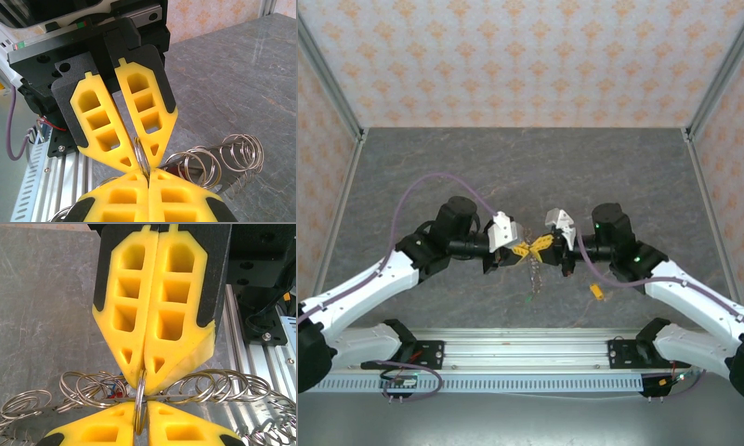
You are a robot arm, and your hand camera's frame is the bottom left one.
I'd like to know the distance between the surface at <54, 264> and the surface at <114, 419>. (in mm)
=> The distance is about 508 millimetres.
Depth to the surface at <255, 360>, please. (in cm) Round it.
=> 35 centimetres.
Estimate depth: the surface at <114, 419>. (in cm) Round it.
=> Somewhere near 7 centimetres.
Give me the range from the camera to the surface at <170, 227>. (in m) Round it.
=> That's 0.08 metres.
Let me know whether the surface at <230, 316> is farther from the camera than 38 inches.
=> No
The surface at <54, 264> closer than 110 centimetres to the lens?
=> Yes
